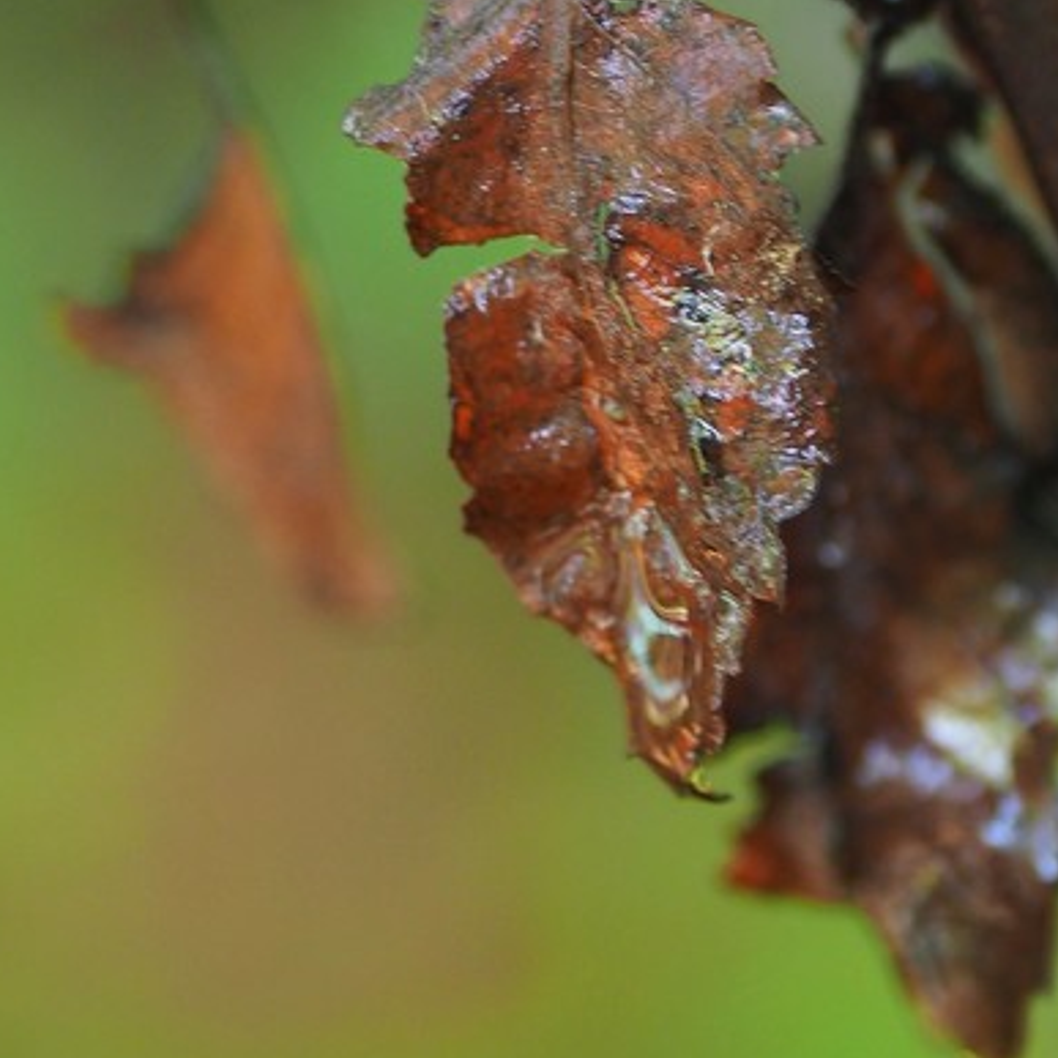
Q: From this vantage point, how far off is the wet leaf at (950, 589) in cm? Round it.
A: approx. 14 cm
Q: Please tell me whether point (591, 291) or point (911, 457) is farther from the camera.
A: point (911, 457)
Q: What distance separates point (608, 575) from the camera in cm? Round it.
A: approx. 12 cm
